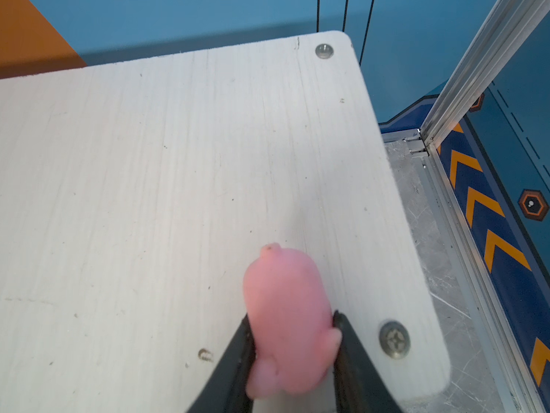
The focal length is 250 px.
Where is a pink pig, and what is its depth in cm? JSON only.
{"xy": [286, 288], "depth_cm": 8.7}
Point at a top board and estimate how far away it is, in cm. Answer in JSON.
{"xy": [140, 200], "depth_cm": 13.3}
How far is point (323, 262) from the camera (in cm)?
11.4
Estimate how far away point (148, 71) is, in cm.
17.3
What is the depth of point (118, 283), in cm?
11.6
